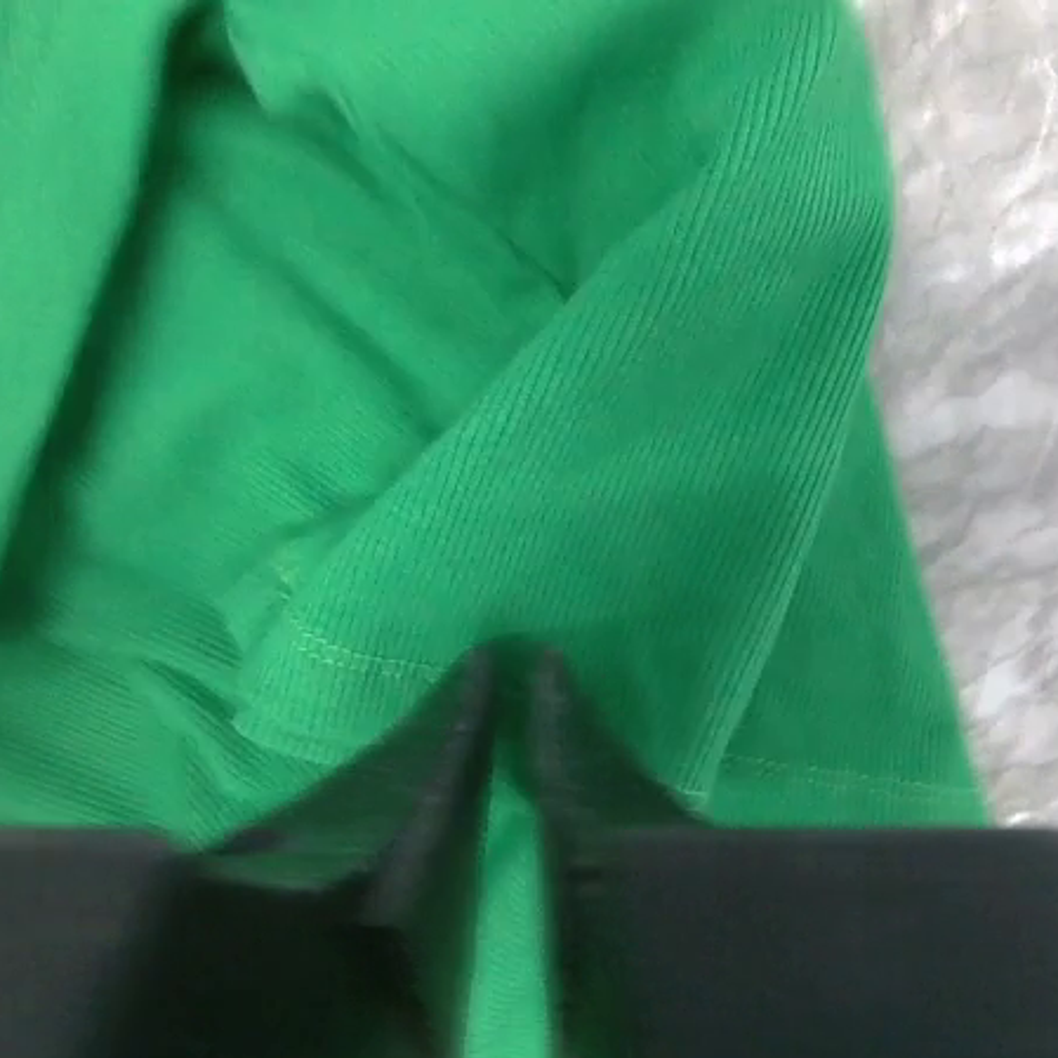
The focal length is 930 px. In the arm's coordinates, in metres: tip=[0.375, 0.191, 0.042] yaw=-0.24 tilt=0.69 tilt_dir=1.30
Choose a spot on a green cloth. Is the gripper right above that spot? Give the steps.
Green cloth: at (250, 354)
Where the gripper would land: (513, 633)
Error right in the image ≈ -0.046 m
Error up in the image ≈ 0.052 m
Image right, in the arm's axes = (cos(yaw), sin(yaw)) = (cos(-0.24), sin(-0.24)) = (0.971, -0.238)
Image up, in the arm's axes = (-sin(yaw), cos(yaw)) = (0.238, 0.971)
Move = error right · image right + error up · image up = -0.046 · (0.971, -0.238) + 0.052 · (0.238, 0.971) = (-0.032, 0.061) m
New position = tip + move = (0.375, 0.191) + (-0.032, 0.061) = (0.343, 0.252) m
Length of the move = √((-0.032)² + 0.061²) = 0.069 m
Lined up (within 0.02 m)? 0.069 ≥ 0.02, so no
